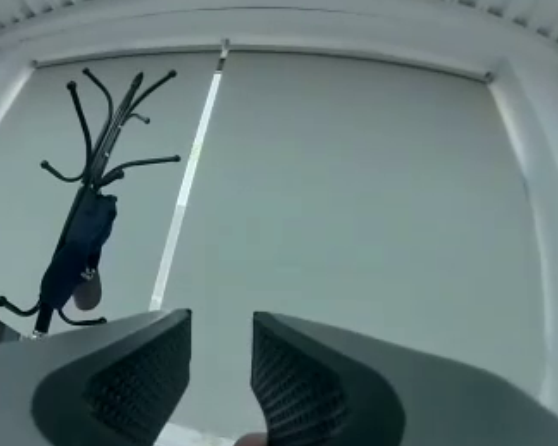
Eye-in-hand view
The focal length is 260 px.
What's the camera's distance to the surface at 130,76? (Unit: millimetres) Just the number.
1271
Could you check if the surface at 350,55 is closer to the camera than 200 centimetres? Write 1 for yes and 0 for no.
1
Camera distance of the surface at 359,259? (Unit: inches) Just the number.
39.7
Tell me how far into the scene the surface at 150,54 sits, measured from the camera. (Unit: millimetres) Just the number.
1338
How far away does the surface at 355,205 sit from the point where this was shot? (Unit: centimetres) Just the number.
107.1
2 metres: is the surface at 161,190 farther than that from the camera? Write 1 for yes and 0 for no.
0
